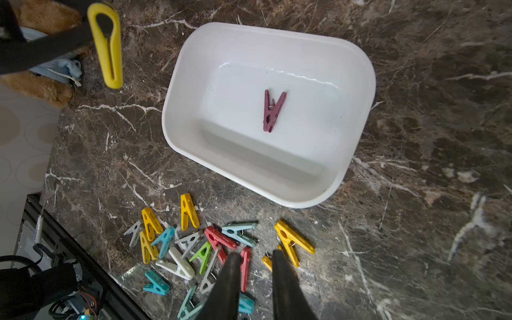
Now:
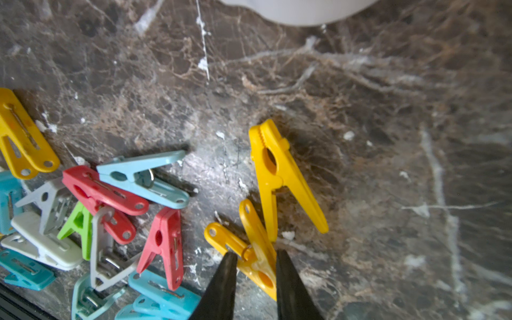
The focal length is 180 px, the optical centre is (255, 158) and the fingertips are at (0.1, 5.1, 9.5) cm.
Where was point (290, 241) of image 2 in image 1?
[297, 266]
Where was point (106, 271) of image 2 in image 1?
[210, 280]
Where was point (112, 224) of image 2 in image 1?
[220, 254]
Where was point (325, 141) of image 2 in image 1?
[308, 223]
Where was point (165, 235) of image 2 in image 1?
[245, 259]
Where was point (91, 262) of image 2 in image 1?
[205, 273]
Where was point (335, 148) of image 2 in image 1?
[312, 226]
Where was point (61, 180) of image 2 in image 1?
[203, 231]
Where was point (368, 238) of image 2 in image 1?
[329, 266]
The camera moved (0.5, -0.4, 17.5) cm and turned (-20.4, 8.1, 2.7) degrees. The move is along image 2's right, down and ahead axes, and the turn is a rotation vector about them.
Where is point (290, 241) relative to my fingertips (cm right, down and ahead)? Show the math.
Same point in image 1: (297, 266)
Lens distortion: small, but non-square pixels can throw off triangulation
Estimated depth ≈ 10.1 cm
Right of the camera ≈ 2.0 cm
Down from the camera ≈ 4.3 cm
From the fingertips = (right, down, depth) - fingertips = (2.0, 4.3, 10.1) - (0.1, 5.1, 9.5) = (1.9, -0.8, 0.6) cm
Is that point where the fingertips would close? maybe
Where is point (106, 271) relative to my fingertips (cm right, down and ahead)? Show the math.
Same point in image 1: (210, 280)
Lens distortion: small
Without the rotation = (210, 280) rotated by (20.4, -8.1, -2.7) degrees = (195, 207)
Disparity in x = 195 - 106 = 89 px
Pixels from centre = 195 - 255 = -60 px
Depth = (focal length · move right - pixels from centre · move ahead) / disparity = (180 · 0.5 - (-60) · 17.5) / 89 = (90 - (-1050)) / 89 = 1140 / 89 = 12.8 cm
Right of the camera ≈ -10.7 cm
Down from the camera ≈ 7.5 cm
From the fingertips = (right, down, depth) - fingertips = (-10.7, 7.5, 12.8) - (0.1, 5.1, 9.5) = (-10.8, 2.4, 3.3) cm
Is that point where the fingertips would close? no
